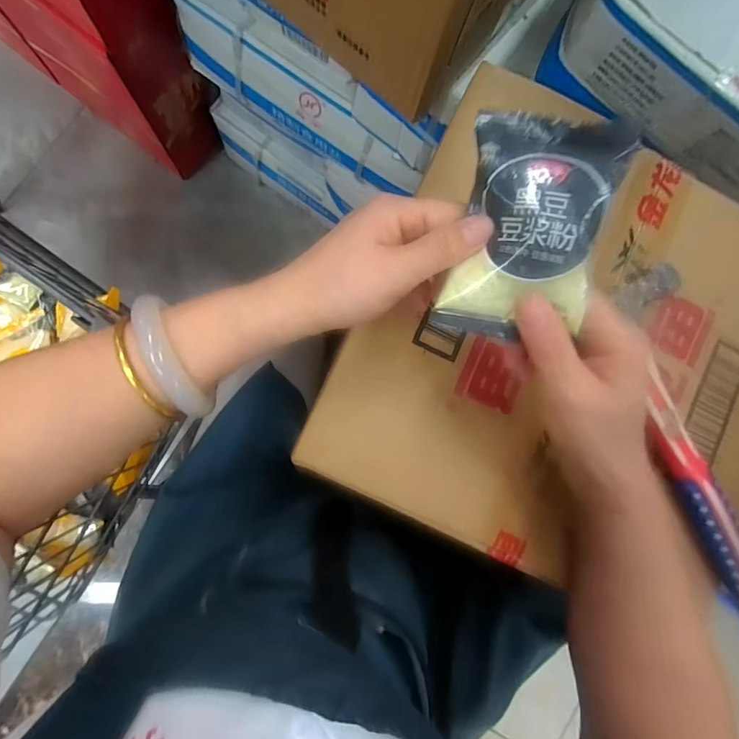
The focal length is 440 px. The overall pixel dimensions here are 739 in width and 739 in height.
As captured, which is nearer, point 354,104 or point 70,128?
point 354,104

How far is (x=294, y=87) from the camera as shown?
62.4cm

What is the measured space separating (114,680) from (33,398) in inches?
5.33

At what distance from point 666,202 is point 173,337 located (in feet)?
1.17

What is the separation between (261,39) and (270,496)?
584 millimetres

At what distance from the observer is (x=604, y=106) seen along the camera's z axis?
0.40 metres

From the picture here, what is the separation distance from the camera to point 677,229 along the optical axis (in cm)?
32.7

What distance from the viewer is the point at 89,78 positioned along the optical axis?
822 millimetres

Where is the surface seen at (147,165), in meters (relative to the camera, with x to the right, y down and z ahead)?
(-0.494, -0.452, 0.987)

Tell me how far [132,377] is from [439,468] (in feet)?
0.65

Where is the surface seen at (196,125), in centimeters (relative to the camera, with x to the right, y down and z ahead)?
(-34.9, -49.2, 89.7)

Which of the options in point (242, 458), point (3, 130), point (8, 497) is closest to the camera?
point (8, 497)

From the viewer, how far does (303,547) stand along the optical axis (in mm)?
430

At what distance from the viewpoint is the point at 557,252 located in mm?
207

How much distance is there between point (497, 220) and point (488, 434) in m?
0.15

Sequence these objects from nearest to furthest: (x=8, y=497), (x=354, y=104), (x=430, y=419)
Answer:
(x=8, y=497)
(x=430, y=419)
(x=354, y=104)

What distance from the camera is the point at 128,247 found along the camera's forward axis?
0.99 meters

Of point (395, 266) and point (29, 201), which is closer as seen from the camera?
point (395, 266)

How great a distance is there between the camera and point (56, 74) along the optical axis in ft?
2.94

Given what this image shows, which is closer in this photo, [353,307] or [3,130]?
[353,307]

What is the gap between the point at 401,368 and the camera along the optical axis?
31.1cm

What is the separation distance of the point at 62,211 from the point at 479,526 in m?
1.08

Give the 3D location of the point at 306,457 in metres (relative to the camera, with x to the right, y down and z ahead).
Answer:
(-0.042, 0.059, 0.299)
